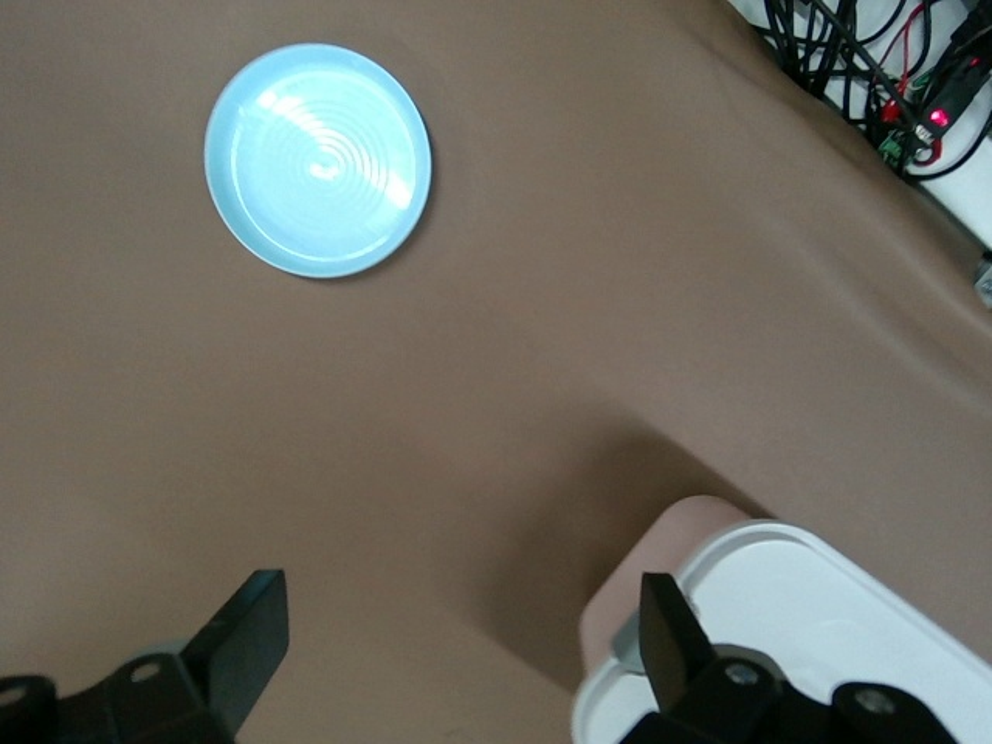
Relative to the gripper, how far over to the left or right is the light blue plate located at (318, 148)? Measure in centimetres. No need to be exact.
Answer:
left 14 cm
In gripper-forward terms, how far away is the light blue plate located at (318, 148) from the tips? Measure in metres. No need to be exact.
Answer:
roughly 0.36 m
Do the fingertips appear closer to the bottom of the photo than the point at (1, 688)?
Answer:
no
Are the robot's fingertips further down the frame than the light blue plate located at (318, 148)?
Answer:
yes
